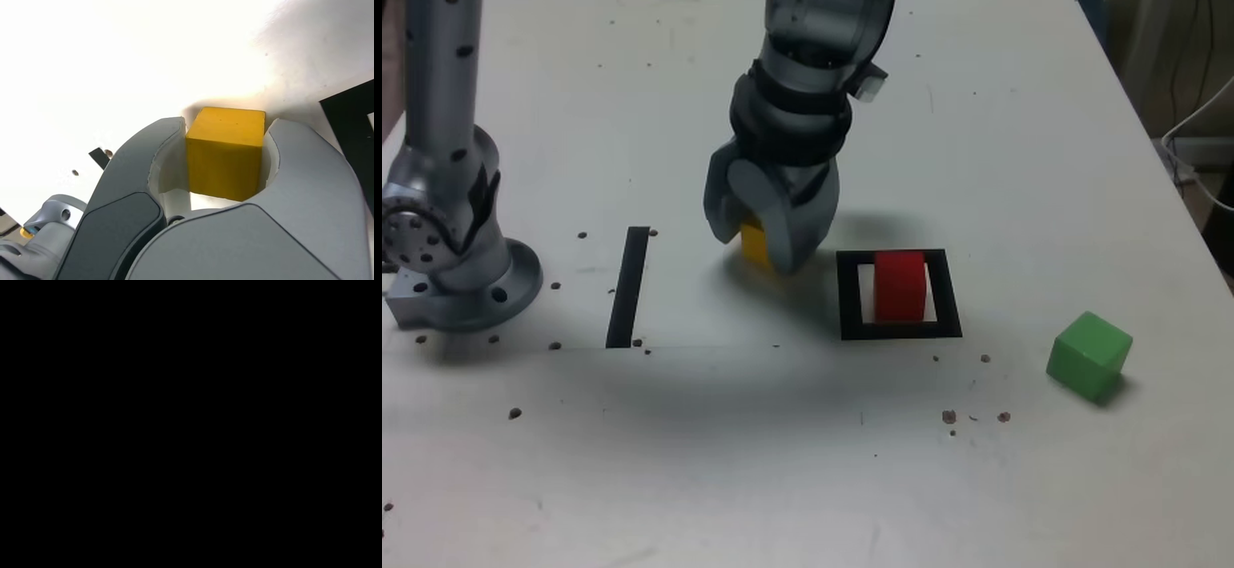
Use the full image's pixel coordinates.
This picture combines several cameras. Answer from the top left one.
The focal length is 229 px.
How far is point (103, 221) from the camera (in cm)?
6.8
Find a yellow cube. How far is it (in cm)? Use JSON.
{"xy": [225, 157], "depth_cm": 11.3}
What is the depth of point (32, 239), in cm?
25.3
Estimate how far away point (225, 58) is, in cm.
13.2
